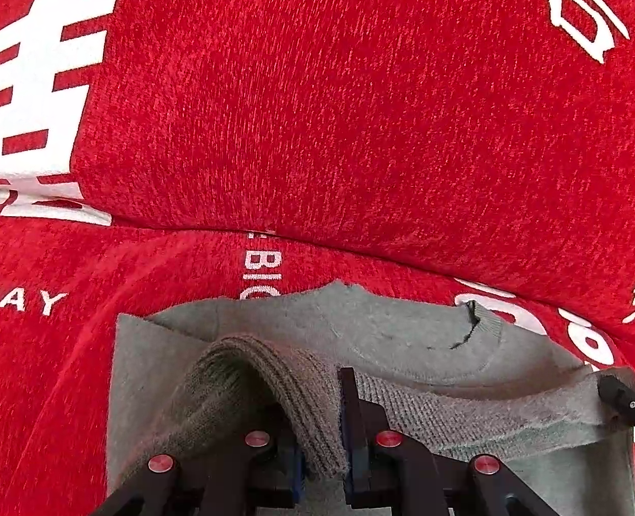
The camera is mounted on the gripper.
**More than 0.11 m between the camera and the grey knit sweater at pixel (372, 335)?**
Yes

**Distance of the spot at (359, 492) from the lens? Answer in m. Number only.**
0.062

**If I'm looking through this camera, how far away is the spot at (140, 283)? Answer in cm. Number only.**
23.7

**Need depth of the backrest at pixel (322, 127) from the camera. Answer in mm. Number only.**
207

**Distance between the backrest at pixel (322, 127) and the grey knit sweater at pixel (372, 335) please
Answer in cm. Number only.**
15.7

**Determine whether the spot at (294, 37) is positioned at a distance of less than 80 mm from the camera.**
No

